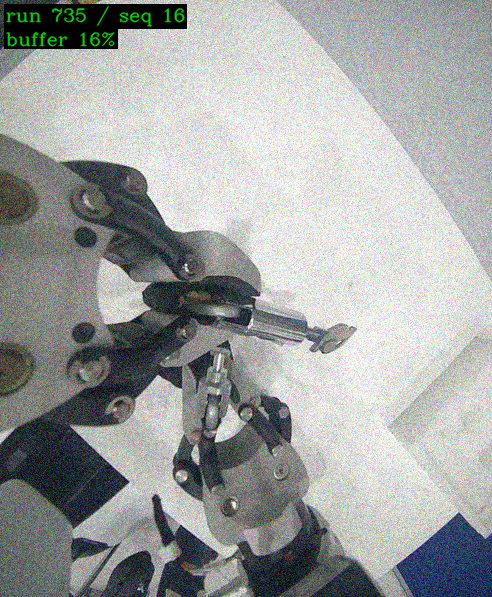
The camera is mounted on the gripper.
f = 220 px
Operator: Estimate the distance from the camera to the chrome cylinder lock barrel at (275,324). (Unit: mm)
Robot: 107 millimeters.
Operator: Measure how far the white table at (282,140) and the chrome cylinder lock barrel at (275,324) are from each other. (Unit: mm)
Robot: 286 millimeters.
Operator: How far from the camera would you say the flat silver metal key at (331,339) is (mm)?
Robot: 139 millimeters.
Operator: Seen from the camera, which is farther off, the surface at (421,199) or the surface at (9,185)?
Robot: The surface at (421,199).
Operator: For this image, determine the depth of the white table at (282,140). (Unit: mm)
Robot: 293 millimeters.
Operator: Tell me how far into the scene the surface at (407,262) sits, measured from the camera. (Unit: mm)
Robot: 314 millimeters.
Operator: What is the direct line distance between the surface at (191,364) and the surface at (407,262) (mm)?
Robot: 330 millimeters.
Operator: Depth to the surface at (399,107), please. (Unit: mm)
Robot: 954 millimeters.
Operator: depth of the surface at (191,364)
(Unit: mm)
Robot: 157 millimeters.
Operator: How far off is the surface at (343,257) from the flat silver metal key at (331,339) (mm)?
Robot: 202 millimeters.
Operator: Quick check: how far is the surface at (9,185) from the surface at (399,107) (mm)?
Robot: 1438 millimeters.
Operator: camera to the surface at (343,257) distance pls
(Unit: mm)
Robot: 307 millimeters.
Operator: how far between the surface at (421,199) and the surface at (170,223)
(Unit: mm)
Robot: 356 millimeters.
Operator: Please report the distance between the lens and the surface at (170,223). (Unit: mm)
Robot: 285 millimeters.
